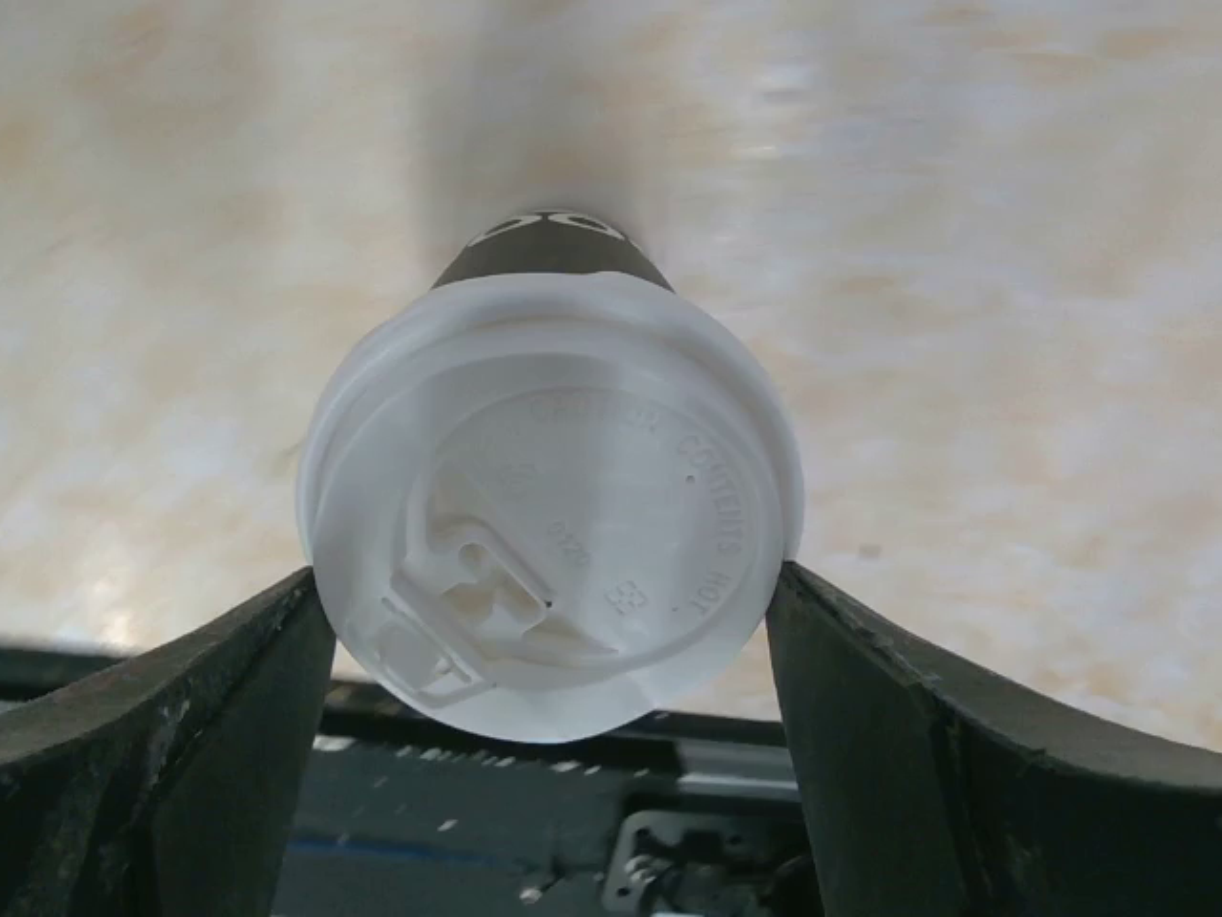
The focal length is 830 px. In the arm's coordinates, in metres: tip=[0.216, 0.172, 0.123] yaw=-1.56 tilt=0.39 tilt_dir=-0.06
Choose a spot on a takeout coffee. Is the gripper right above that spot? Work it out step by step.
Takeout coffee: at (550, 526)
Spot straight below the gripper: (551, 578)
Gap right in the picture ~ 0.000 m
Gap up in the picture ~ 0.017 m
Picture right, in the arm's axes = (cos(yaw), sin(yaw)) = (cos(-1.56), sin(-1.56)) = (0.011, -1.000)
Picture up, in the arm's axes = (-sin(yaw), cos(yaw)) = (1.000, 0.011)
Move = gap right * picture right + gap up * picture up = 0.000 * (0.011, -1.000) + 0.017 * (1.000, 0.011) = (0.017, 0.000) m
Target = tip + move = (0.216, 0.172) + (0.017, 0.000) = (0.233, 0.172) m
Distance to move = sqrt(0.017**2 + 0.000**2) = 0.017 m
Lined up (within 0.02 m)? 0.017 < 0.02, so yes
